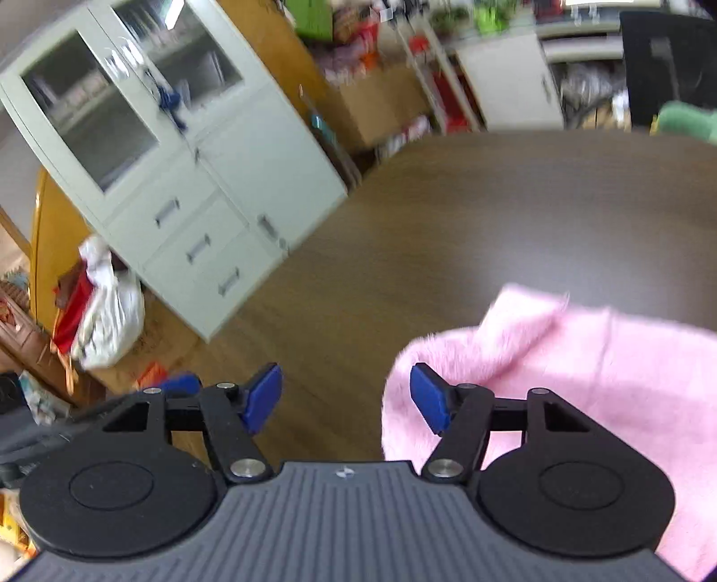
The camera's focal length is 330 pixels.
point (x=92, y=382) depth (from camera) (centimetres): 109
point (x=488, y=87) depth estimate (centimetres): 126
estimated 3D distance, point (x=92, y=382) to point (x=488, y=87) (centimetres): 222
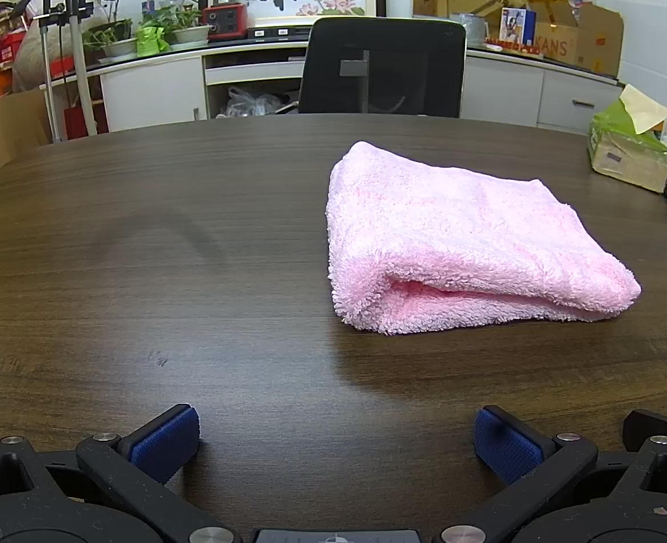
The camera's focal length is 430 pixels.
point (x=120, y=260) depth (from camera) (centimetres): 26
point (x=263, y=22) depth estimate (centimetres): 178
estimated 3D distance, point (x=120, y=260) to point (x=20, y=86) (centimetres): 196
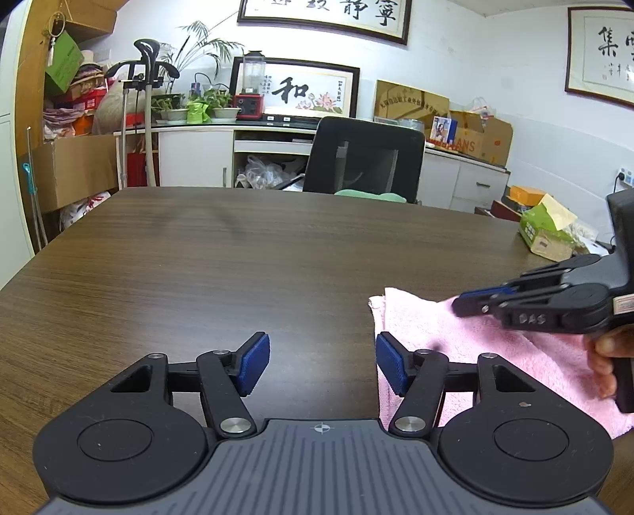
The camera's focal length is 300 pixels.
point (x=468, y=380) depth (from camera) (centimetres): 9
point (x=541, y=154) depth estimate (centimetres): 132
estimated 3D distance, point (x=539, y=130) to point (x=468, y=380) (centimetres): 196
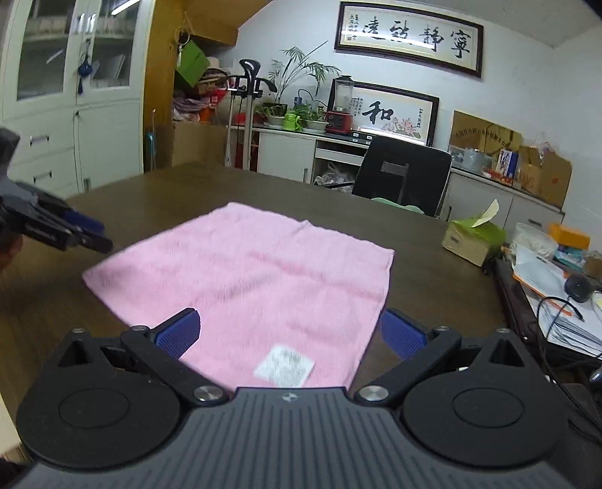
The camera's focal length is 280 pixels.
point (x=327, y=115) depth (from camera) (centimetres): 191
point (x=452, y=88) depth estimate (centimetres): 164
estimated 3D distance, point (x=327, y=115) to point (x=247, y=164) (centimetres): 71
